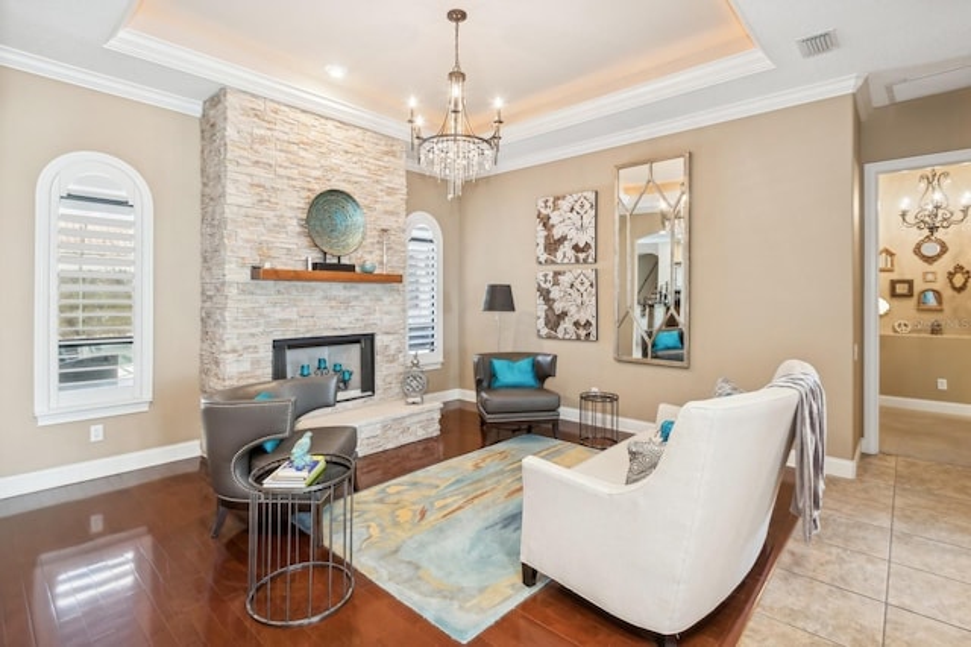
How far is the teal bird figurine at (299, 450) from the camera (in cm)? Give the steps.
Edges: (304, 432), (303, 468)
True size ≈ 18.6 cm
Size in the image = √((304 - 303)² + (468 - 432)²) = 36 px
Focal length ≈ 480 px
Distance from the camera = focal length · true size / size in the image = 480 · 18.6 / 36 = 248.0 cm
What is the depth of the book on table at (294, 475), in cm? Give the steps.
Edges: (262, 481), (325, 468)
True size ≈ 32.3 cm
Size in the image = √((325 - 262)² + (481 - 468)²) = 64 px
Distance from the camera = focal length · true size / size in the image = 480 · 32.3 / 64 = 242.2 cm
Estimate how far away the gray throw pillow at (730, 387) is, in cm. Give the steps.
Edges: (713, 390), (743, 390)
True size ≈ 17.2 cm
Size in the image = 743 - 713 = 30 px
Distance from the camera = focal length · true size / size in the image = 480 · 17.2 / 30 = 275.2 cm
